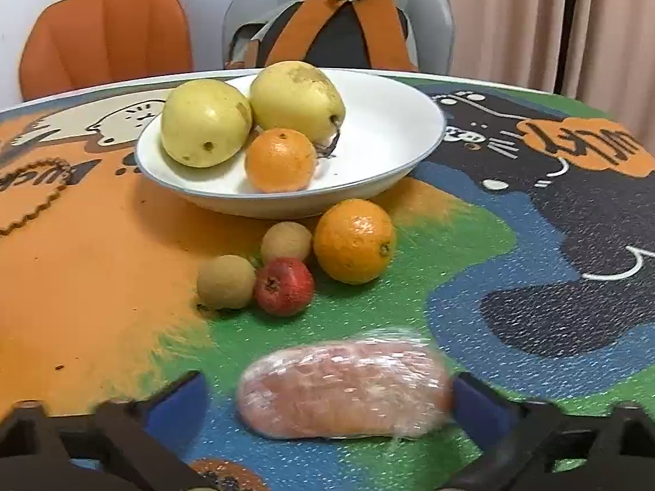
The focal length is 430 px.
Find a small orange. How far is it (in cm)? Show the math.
Location: (355, 235)
Opposite edges: (344, 282), (364, 200)
Apparent size = √((364 - 344)² + (282 - 200)²) = 84 px
Real size ≈ 3.9 cm
Depth = focal length × real size / apparent size = 430 × 3.9 / 84 = 20.0 cm
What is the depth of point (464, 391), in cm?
11.7
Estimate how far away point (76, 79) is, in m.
0.901
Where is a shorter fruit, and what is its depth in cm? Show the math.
Location: (228, 276)
Opposite edges: (226, 255), (226, 308)
Apparent size = 308 - 255 = 53 px
Real size ≈ 2.4 cm
Depth = focal length × real size / apparent size = 430 × 2.4 / 53 = 19.5 cm
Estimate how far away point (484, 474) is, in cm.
6.3
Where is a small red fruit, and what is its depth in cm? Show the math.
Location: (285, 284)
Opposite edges: (255, 287), (314, 287)
Apparent size = 314 - 255 = 59 px
Real size ≈ 2.6 cm
Depth = focal length × real size / apparent size = 430 × 2.6 / 59 = 18.9 cm
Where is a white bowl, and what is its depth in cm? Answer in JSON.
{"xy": [393, 127], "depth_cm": 29.4}
